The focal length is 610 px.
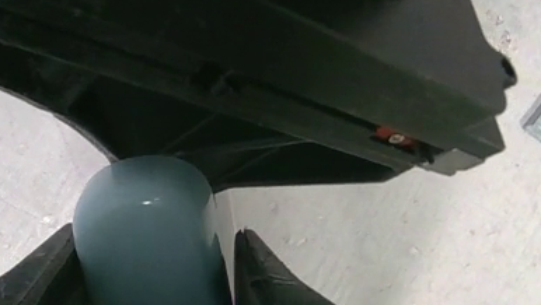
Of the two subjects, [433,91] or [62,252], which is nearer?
[433,91]

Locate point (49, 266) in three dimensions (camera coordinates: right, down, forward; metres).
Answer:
(-0.040, 0.021, 0.106)

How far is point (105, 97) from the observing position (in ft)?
0.32

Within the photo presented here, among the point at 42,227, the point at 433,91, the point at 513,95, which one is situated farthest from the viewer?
the point at 513,95

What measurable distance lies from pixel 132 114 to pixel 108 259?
0.093 feet

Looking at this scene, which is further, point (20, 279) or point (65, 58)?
point (20, 279)

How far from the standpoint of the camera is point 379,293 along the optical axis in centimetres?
19.4

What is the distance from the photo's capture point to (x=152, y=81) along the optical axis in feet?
0.24

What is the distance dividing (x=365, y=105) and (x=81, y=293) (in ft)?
0.22

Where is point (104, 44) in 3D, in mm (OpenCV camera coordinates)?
(-18, -12, 63)

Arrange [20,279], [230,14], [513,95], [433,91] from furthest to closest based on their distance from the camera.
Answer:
1. [513,95]
2. [20,279]
3. [433,91]
4. [230,14]

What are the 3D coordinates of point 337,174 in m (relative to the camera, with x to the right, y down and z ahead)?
(0.013, 0.004, 0.123)

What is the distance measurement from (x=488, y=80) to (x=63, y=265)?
7.7 cm

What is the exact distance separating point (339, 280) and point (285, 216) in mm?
26

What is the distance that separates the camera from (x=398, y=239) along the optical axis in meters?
0.20

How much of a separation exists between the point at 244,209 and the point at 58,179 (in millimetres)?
60

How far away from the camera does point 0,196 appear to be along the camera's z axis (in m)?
0.18

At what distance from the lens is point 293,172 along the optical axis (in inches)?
5.12

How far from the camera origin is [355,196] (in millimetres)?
198

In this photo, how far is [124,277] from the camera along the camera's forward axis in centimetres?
11.3

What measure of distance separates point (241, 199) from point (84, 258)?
0.09 m

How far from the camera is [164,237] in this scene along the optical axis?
0.11 m

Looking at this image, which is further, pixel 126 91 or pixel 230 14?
pixel 126 91
